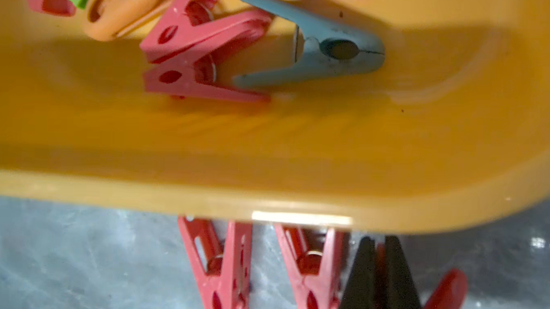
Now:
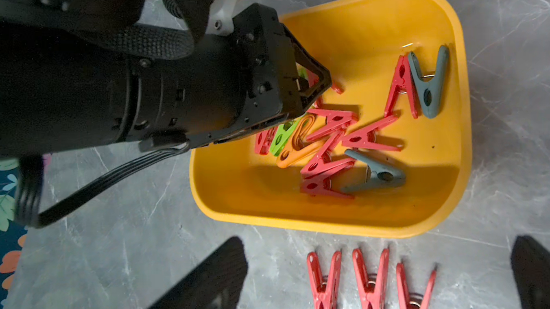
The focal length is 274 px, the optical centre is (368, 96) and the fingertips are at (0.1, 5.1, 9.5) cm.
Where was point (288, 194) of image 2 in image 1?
[126, 97]
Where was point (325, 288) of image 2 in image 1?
[221, 268]
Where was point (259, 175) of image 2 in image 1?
[62, 58]
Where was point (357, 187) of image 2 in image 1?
[274, 75]
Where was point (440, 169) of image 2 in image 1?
[463, 32]
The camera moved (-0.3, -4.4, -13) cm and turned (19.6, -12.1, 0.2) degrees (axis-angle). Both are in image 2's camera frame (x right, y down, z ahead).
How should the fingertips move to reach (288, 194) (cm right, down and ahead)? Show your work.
Match in image 1: (126, 97)
Lens distortion: small
Corrected for the turn = (126, 97) rotated by (-19.6, 12.1, -0.2) degrees = (204, 188)
Shift in x = 204 - 288 = -84 px
Pixels from centre = 204 - 368 = -164 px
Depth = (focal length * move right - pixels from centre * move ahead) / shift = (274 * (-0.3) - (-164) * (-13)) / (-84) = (-82.2 - 2132) / (-84) = -2214.2 / (-84) = 26.4 cm
Right of the camera ≈ -7.8 cm
Down from the camera ≈ 8.8 cm
Offset = (right, down, depth) - fingertips = (-7.8, 8.8, 26.4) - (0.1, 5.1, 9.5) = (-7.9, 3.7, 16.9) cm
Between the fingers? no
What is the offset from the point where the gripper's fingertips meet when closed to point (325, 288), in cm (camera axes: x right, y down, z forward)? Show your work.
Match in image 1: (221, 268)
Lens distortion: small
Corrected for the turn = (221, 268) rotated by (-19.6, 12.1, -0.2) degrees = (255, 411)
Shift in y = 411 - 288 = 123 px
Pixels from centre = 411 - 96 = 315 px
Depth = (focal length * move down - pixels from centre * move ahead) / shift = (274 * (-4.4) - 315 * (-13)) / 123 = (-1205.6 - (-4095)) / 123 = 2889.4 / 123 = 23.5 cm
Right of the camera ≈ -3.8 cm
Down from the camera ≈ 15.4 cm
Offset = (right, down, depth) - fingertips = (-3.8, 15.4, 23.5) - (0.1, 5.1, 9.5) = (-3.9, 10.3, 14.0) cm
Between the fingers? no
